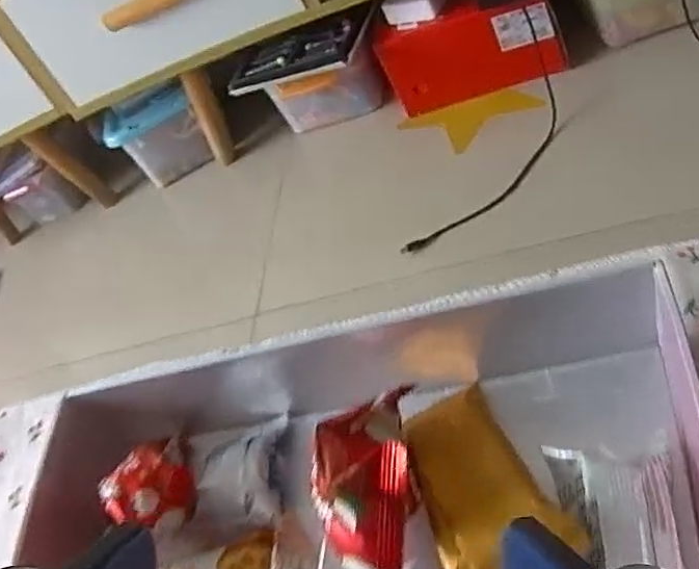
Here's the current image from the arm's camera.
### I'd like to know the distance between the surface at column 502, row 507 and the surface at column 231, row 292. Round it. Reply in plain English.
That's roughly 76 cm.

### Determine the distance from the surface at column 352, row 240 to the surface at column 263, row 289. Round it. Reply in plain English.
roughly 12 cm

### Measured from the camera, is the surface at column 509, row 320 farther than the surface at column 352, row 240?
no

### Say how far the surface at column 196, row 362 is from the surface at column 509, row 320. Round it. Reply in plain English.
Around 12 cm.

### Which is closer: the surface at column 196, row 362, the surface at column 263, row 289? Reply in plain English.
The surface at column 196, row 362 is the nearer one.

